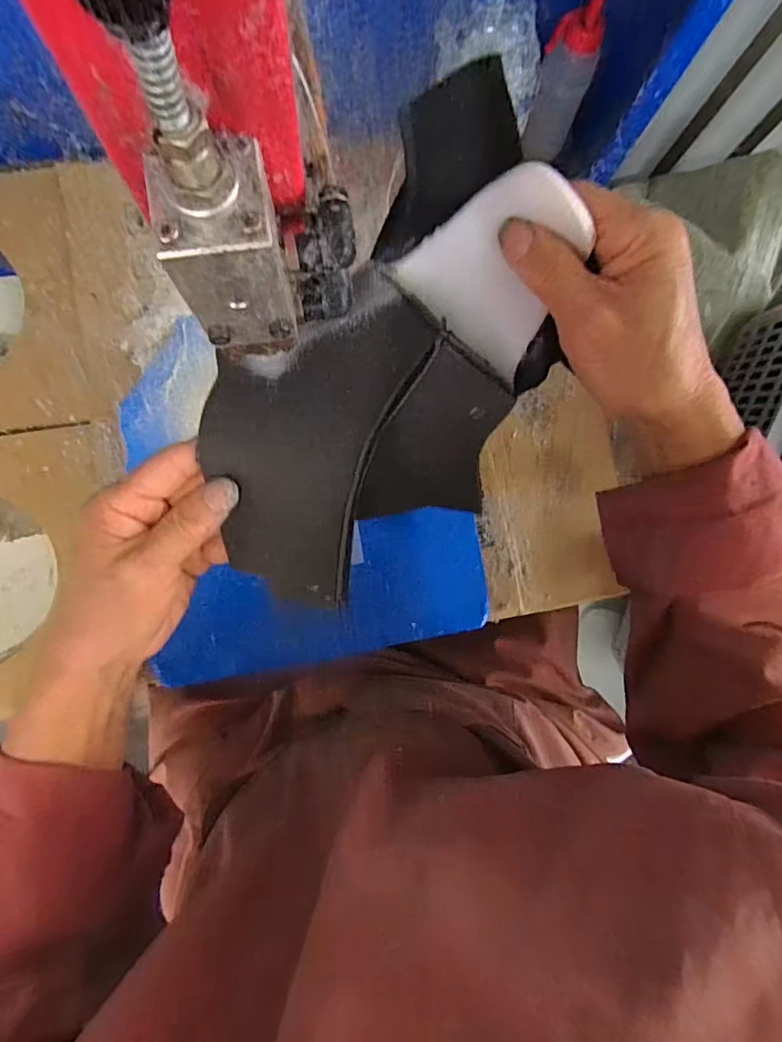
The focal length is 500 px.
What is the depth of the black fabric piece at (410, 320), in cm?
24.2
